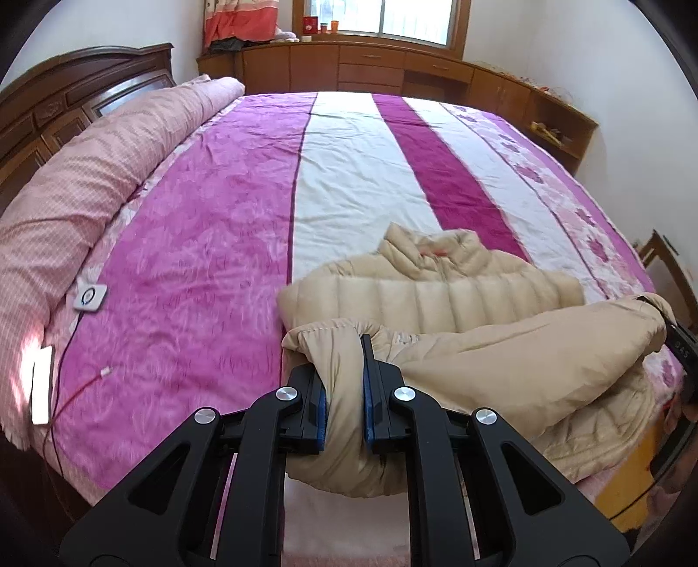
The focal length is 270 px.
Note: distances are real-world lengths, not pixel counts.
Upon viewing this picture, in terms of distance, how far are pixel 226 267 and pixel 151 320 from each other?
0.153 metres

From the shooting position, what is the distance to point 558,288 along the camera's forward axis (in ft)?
0.999

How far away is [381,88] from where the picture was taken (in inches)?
65.37

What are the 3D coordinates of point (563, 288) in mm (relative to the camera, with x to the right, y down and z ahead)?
(324, 14, 302)

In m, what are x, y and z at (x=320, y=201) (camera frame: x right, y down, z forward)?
(-0.056, -0.155, 0.510)

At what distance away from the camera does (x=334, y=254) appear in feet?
1.396

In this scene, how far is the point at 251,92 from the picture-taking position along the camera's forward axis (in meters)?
1.600

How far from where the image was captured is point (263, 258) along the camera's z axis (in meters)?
0.413

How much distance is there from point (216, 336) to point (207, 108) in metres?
1.006

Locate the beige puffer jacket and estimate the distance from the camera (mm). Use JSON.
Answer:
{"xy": [441, 301], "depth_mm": 318}

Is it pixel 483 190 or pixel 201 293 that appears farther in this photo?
pixel 483 190

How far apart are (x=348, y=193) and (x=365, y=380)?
48.8 centimetres

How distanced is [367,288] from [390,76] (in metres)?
2.034

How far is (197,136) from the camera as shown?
746mm

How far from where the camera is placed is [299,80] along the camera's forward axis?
1.577 meters

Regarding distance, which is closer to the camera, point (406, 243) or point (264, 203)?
point (406, 243)

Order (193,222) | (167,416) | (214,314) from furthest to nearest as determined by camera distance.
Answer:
(193,222), (214,314), (167,416)

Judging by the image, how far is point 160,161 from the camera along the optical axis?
0.599 m
